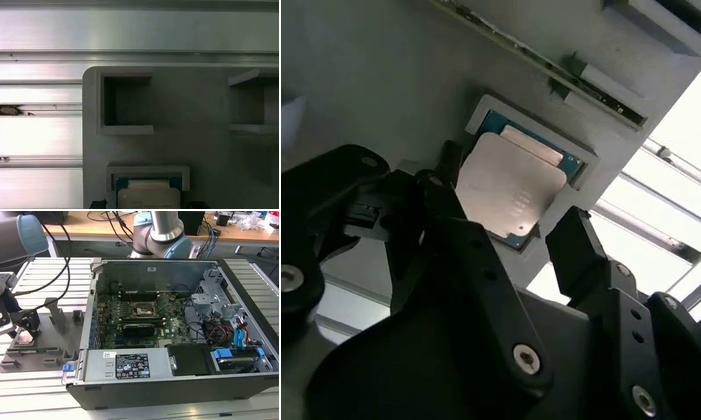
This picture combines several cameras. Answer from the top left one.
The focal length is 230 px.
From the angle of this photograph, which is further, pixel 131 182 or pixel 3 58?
pixel 3 58

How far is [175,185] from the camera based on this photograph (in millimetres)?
157

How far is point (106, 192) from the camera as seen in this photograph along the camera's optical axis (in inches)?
6.27

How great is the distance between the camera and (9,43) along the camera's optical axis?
0.17m

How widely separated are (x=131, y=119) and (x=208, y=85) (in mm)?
61

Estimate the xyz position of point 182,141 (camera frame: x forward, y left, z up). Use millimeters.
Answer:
(170, -31, -27)

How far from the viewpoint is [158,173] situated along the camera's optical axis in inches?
6.19

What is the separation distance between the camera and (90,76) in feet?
0.56

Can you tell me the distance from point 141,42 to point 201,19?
4.9 cm

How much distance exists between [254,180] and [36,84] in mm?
179

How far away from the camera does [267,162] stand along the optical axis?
17.3 cm

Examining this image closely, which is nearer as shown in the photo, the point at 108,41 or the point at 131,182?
the point at 131,182

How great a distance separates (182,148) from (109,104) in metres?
0.06

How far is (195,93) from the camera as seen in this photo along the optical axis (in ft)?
0.56

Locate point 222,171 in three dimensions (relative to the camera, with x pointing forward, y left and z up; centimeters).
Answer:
(17.1, -6.2, -5.0)

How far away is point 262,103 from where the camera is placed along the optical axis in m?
0.17

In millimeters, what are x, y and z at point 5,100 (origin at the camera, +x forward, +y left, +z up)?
(173, 102, 3)

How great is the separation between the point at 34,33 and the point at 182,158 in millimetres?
144

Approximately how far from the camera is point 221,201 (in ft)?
0.56

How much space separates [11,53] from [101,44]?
68 millimetres
